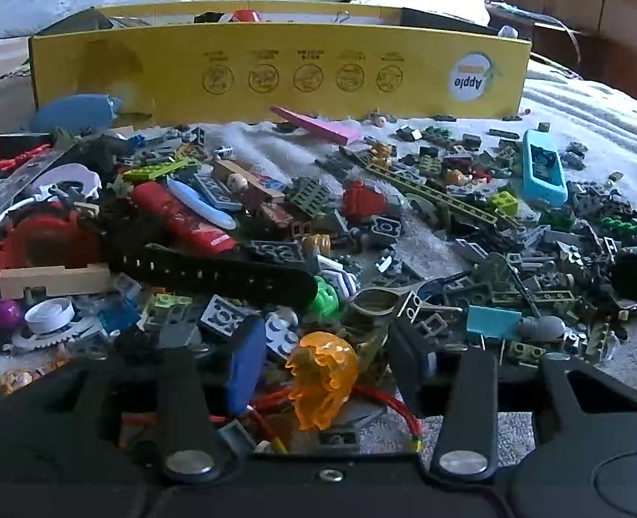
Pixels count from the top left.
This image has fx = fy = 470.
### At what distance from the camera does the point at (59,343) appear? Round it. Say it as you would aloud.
Sixteen centimetres

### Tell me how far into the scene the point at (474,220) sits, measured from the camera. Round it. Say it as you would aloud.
Twenty-seven centimetres

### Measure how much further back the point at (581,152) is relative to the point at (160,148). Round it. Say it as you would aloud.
Six centimetres

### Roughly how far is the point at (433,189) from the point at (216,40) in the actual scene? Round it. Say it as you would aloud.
Twenty-two centimetres

